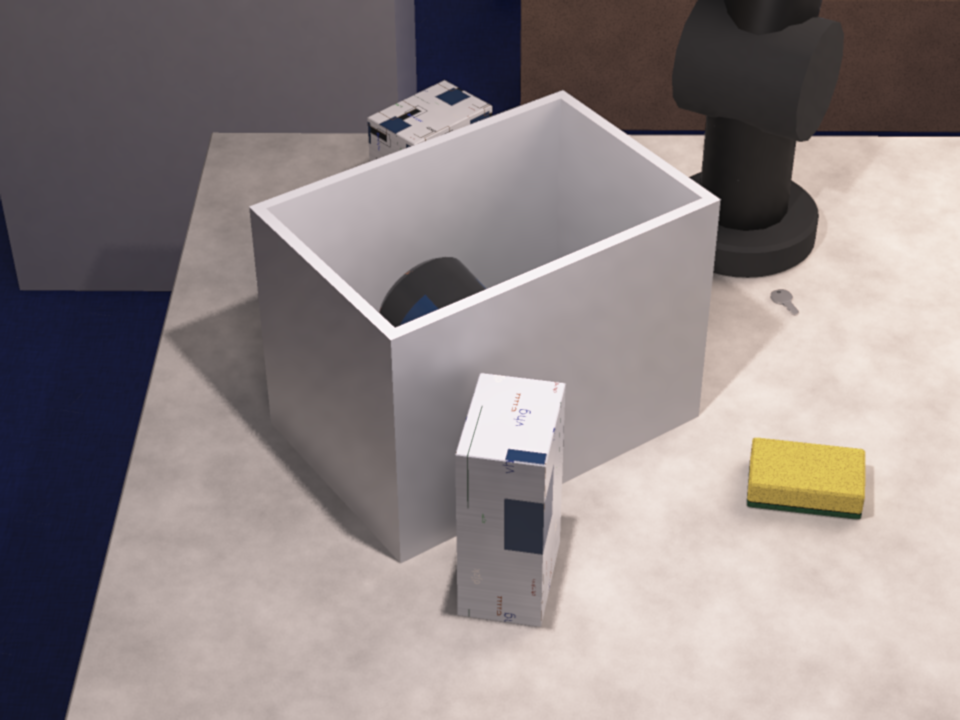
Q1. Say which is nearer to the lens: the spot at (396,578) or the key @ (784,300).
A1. The spot at (396,578) sits closer.

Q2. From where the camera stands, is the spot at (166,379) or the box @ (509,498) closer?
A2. It's the box @ (509,498).

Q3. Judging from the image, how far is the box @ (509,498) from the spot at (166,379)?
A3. The distance is about 0.4 metres.

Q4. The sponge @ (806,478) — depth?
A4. 1.4 metres.

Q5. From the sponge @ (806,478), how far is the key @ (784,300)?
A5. Around 0.3 metres, point to point.

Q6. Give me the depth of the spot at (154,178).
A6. I'd estimate 2.8 metres.

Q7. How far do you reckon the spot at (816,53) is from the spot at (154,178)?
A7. About 1.5 metres apart.

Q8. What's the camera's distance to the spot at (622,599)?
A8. Around 1.3 metres.

